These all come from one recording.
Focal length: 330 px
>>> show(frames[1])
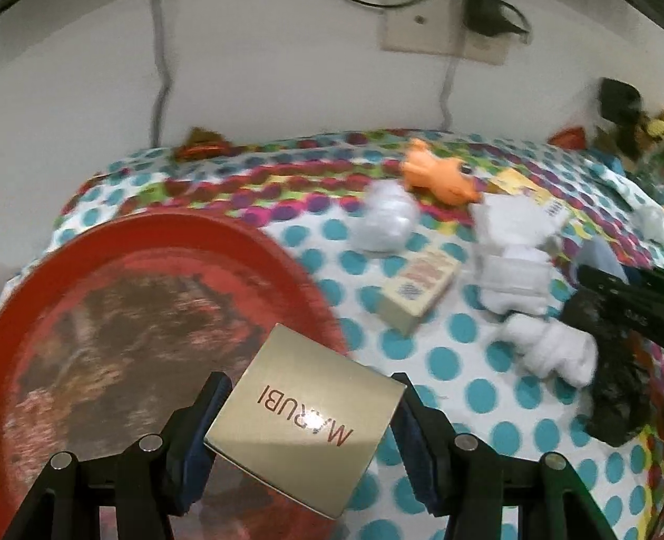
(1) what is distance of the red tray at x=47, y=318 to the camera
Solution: 219 millimetres
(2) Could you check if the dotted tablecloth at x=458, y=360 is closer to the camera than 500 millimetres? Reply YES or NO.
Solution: YES
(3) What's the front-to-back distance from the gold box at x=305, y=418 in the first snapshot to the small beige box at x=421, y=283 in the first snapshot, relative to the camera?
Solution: 127 millimetres
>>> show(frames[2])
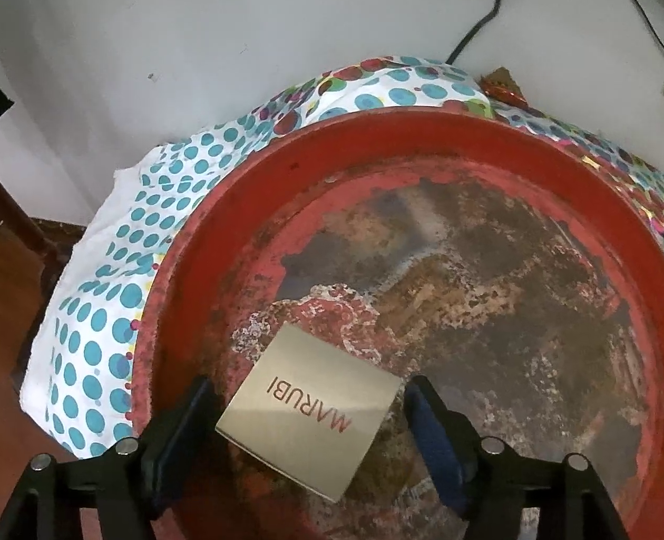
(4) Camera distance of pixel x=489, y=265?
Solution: 174 millimetres
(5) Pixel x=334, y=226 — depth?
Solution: 188 millimetres
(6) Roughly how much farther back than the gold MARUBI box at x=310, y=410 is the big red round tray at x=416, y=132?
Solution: 124 millimetres
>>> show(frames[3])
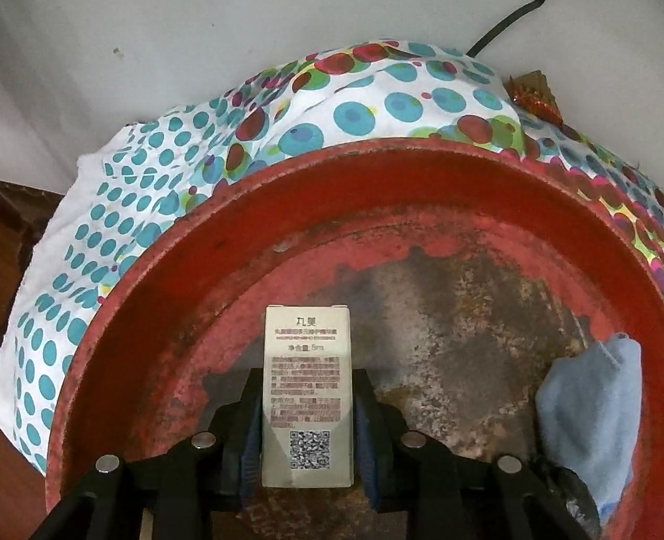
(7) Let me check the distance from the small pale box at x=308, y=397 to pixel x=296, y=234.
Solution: 81 millimetres
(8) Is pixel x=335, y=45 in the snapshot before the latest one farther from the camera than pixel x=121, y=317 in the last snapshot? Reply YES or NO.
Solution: YES
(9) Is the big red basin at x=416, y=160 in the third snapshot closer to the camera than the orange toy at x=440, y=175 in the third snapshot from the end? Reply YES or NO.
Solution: YES
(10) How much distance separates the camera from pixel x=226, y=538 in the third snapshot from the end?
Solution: 128 millimetres
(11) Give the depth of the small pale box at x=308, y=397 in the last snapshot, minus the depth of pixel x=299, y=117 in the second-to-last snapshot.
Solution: -201 millimetres
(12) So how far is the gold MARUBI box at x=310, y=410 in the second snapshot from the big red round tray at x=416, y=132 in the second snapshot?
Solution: 198 millimetres
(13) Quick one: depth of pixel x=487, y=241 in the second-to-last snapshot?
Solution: 184 millimetres
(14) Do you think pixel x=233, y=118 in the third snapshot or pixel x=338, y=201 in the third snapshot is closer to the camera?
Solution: Pixel x=338, y=201 in the third snapshot
